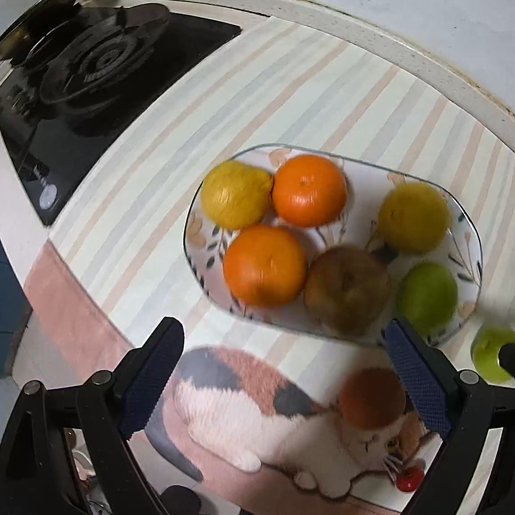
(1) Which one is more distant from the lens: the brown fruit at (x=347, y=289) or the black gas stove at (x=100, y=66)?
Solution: The black gas stove.
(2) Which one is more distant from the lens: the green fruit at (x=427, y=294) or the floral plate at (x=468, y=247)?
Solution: The floral plate.
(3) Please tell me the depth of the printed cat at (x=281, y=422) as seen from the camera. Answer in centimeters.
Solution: 21.4 cm.
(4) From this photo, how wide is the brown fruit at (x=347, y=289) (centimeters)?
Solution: 6.2 cm.
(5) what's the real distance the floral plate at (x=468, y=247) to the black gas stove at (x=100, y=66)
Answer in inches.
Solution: 22.4 in.
